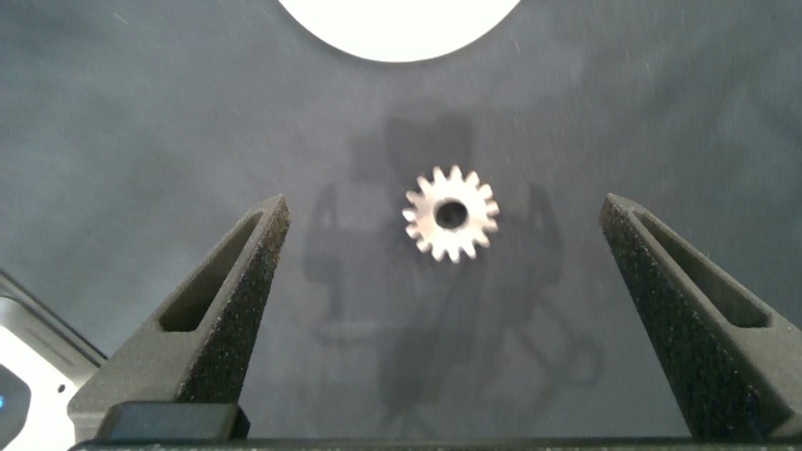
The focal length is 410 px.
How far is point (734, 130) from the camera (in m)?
0.188
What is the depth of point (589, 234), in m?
0.202
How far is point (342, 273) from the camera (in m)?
0.216
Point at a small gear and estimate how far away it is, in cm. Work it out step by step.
Position in the image: (449, 218)
Edge pixels: (418, 184), (486, 246)
Apparent size = sqrt((486 - 418)^2 + (246 - 184)^2) = 92 px
Actual size: about 4.3 cm
Depth = focal length * actual size / apparent size = 410 * 4.3 / 92 = 19.2 cm
